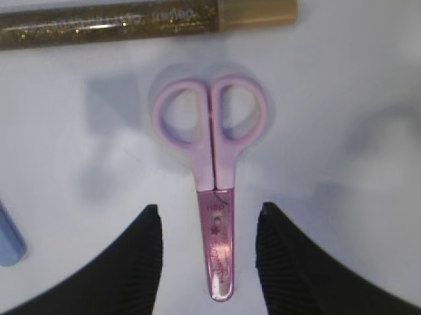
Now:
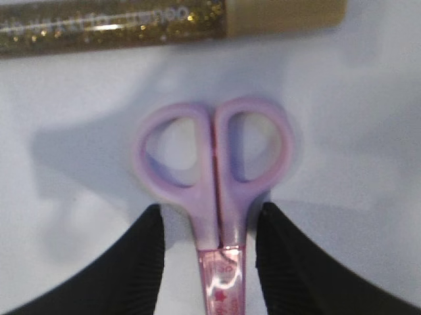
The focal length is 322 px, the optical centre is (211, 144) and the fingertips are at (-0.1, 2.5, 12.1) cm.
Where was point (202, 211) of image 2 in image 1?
[201, 161]
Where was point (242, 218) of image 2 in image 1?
[231, 167]
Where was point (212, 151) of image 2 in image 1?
[209, 115]
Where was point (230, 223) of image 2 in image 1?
[222, 171]
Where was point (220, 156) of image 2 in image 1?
[215, 120]
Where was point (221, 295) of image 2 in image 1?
[215, 229]
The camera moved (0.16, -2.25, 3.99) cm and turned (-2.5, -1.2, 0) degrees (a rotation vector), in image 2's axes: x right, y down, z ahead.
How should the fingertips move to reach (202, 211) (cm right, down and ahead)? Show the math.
In image 1: (201, 161)
Lens distortion: small
Without the rotation = (201, 161) rotated by (2.5, 1.2, 0) degrees = (208, 147)
Parallax in y = 147 - 211 = -64 px
Pixels from centre = 147 - 144 = 3 px
Depth = (focal length * move down - pixels from centre * move ahead) / parallax = (322 * (-2.25) - 3 * 3.99) / (-64) = (-724.5 - 11.97) / (-64) = -736.47 / (-64) = 11.5 cm
Right of the camera = (x - centre x) * depth / focal length = (202 - 211) * 11.5 / 322 = -0.3 cm
Down from the camera = (y - centre y) * depth / focal length = (211 - 144) * 11.5 / 322 = 2.4 cm
Offset = (right, down, depth) - fingertips = (-0.3, 2.4, 11.5) - (-0.1, 2.5, 12.1) = (-0.2, -0.1, -0.6) cm
Between the fingers? yes
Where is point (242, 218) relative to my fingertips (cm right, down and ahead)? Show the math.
In image 1: (231, 167)
Lens distortion: small
Without the rotation = (231, 167) rotated by (2.5, 1.2, 0) degrees = (238, 153)
Parallax in y = 153 - 218 = -65 px
Pixels from centre = 153 - 144 = 9 px
Depth = (focal length * move down - pixels from centre * move ahead) / parallax = (322 * (-2.25) - 9 * 3.99) / (-65) = (-724.5 - 35.91) / (-65) = -760.41 / (-65) = 11.7 cm
Right of the camera = (x - centre x) * depth / focal length = (242 - 211) * 11.7 / 322 = 1.1 cm
Down from the camera = (y - centre y) * depth / focal length = (218 - 144) * 11.7 / 322 = 2.7 cm
Offset = (right, down, depth) - fingertips = (1.1, 2.7, 11.7) - (-0.1, 2.5, 12.1) = (1.2, 0.2, -0.4) cm
Between the fingers? yes
